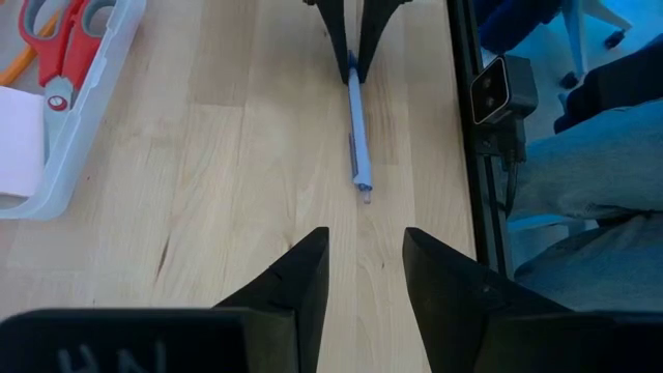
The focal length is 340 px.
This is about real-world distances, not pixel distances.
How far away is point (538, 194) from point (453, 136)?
1.458 feet

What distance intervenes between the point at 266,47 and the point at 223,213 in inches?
6.19

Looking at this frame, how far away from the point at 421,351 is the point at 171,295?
0.18 m

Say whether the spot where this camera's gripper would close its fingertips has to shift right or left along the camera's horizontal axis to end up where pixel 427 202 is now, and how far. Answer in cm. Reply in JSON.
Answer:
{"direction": "right", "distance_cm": 6.6}

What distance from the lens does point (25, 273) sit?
22.0 centimetres

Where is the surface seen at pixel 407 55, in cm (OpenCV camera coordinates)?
(7.0, -13.0, 32.1)

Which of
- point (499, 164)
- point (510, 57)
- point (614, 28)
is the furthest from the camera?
point (614, 28)

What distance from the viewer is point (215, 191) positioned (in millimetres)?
255

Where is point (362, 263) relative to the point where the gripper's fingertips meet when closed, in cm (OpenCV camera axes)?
(1.1, 3.6, 14.3)

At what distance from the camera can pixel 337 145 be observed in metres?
0.28

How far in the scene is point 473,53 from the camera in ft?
1.09

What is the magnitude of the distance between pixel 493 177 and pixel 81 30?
357mm

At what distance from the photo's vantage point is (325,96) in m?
0.29

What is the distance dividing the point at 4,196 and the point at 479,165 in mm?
361

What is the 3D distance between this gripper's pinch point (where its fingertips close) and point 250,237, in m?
0.16

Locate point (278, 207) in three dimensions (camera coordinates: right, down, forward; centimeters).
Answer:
(-4.3, 1.3, 25.7)

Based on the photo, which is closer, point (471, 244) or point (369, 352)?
point (369, 352)

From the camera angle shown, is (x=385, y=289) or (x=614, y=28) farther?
(x=614, y=28)

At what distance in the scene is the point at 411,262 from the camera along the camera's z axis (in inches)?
3.79

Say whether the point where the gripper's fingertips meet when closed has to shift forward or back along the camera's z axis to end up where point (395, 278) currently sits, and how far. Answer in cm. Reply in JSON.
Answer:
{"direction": "forward", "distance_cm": 14.3}

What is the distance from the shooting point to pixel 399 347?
0.778 ft

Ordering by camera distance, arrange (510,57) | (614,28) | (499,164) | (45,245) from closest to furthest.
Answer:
(45,245), (510,57), (499,164), (614,28)

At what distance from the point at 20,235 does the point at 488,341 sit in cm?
29.4

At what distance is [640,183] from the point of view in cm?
52.2

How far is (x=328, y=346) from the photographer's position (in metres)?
0.23

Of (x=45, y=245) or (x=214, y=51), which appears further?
(x=214, y=51)

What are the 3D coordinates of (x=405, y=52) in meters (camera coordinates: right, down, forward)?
(0.069, -0.133, 0.322)
